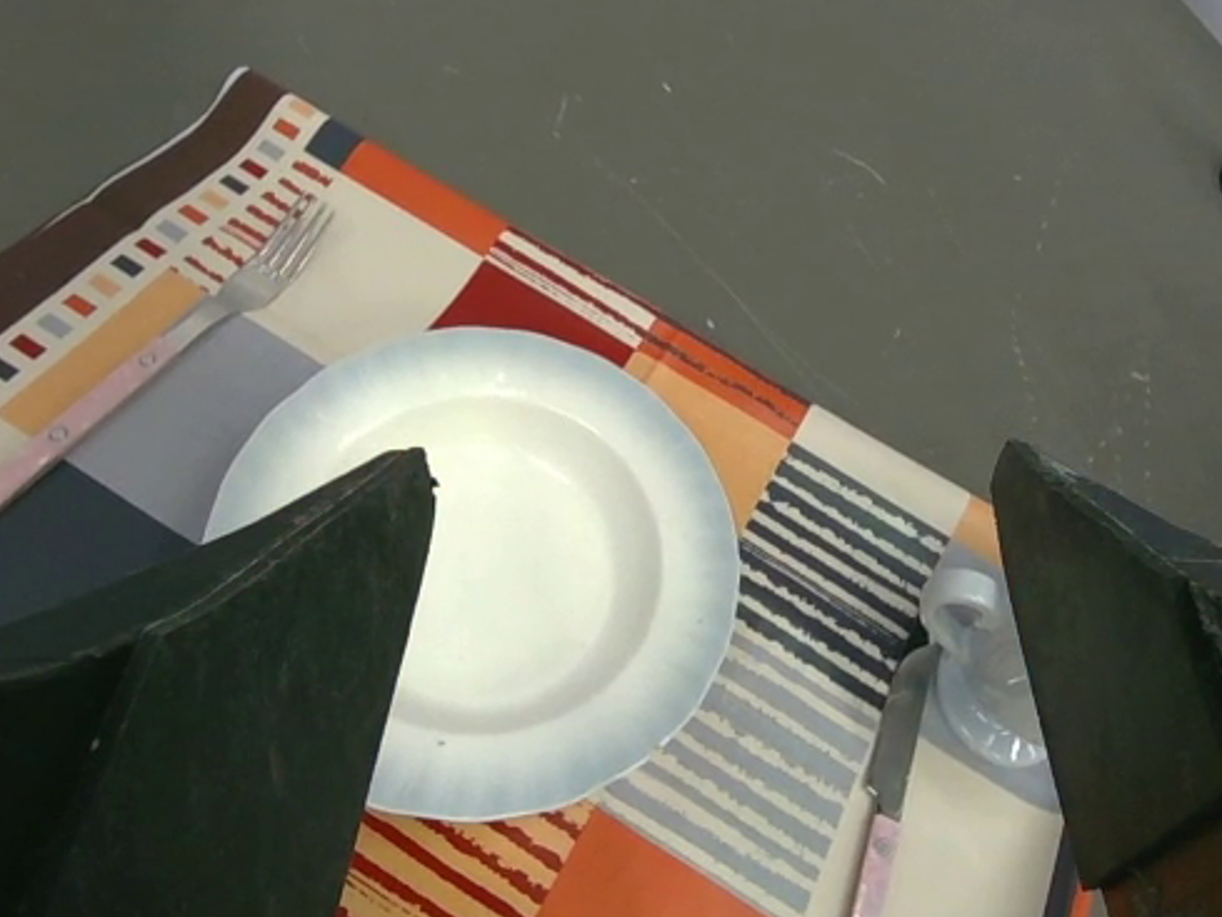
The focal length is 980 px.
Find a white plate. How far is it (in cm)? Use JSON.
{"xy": [581, 580], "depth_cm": 41.9}
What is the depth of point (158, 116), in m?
0.516
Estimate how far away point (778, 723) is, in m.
0.418
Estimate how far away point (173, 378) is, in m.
0.434
